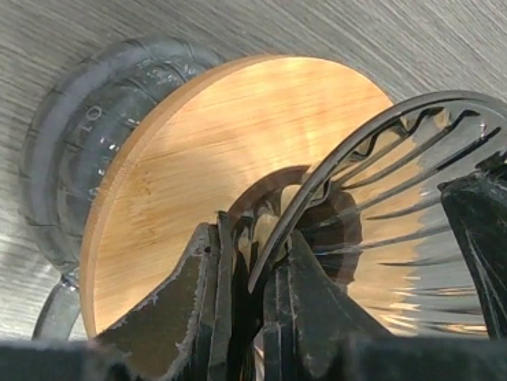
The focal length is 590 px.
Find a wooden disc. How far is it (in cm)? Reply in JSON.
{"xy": [262, 115], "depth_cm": 16.6}
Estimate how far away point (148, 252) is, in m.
0.15
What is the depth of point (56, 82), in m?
0.23
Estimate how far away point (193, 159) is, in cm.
15.6
